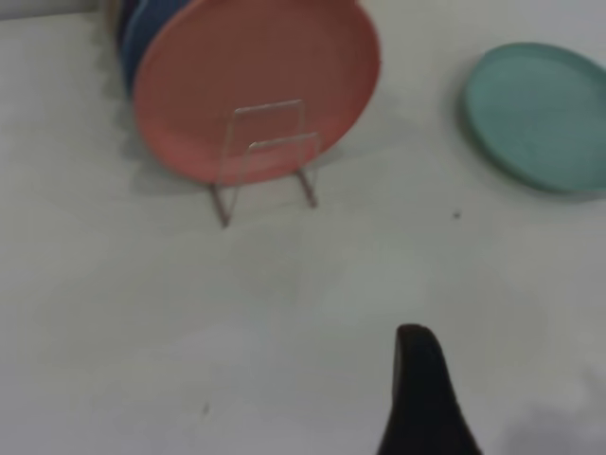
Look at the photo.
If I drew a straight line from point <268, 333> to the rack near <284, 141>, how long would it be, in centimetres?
~16.8 centimetres
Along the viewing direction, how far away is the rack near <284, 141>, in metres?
~0.512 metres
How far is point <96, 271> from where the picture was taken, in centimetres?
~47.0 centimetres
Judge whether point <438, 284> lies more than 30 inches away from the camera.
Nope
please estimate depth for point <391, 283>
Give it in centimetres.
~50.5 centimetres
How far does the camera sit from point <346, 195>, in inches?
~21.5 inches
